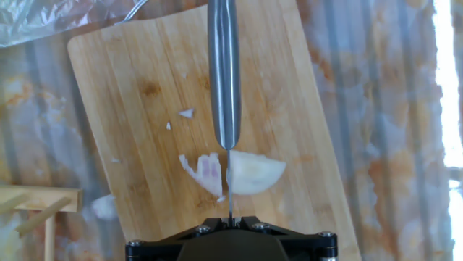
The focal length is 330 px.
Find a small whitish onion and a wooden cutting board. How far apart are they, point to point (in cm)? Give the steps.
Small whitish onion: at (257, 170), depth ≈ 33.7 cm
Wooden cutting board: at (139, 60), depth ≈ 33.4 cm
Difference across the image ≈ 16.6 cm
Depth difference = 33.7 - 33.4 = 0.3 cm
Total distance = √(difference across the image² + depth difference²) = √(16.6² + 0.3²) = 16.6 cm
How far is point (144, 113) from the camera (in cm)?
33.8
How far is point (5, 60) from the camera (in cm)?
34.4
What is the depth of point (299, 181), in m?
0.351
